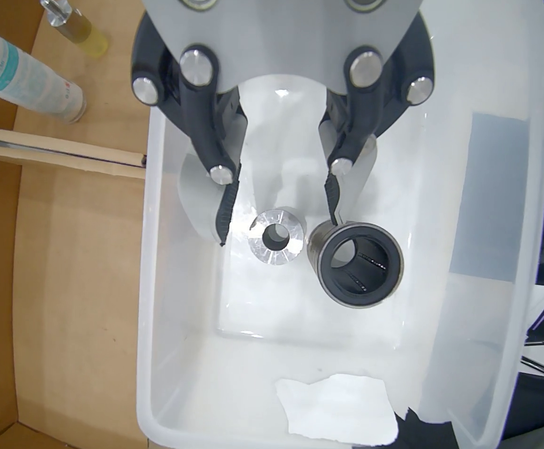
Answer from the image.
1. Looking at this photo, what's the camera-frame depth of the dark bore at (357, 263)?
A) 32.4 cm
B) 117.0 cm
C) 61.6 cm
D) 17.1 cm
D) 17.1 cm
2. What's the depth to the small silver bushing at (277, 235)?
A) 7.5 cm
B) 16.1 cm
B) 16.1 cm
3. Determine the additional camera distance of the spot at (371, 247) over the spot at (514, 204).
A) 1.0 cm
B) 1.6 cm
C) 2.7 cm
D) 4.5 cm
D) 4.5 cm
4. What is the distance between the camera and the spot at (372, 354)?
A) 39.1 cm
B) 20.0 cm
B) 20.0 cm
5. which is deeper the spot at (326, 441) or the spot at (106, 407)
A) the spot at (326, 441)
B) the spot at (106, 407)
B) the spot at (106, 407)
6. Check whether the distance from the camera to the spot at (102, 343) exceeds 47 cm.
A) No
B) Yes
A) No
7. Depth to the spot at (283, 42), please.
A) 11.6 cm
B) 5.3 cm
B) 5.3 cm
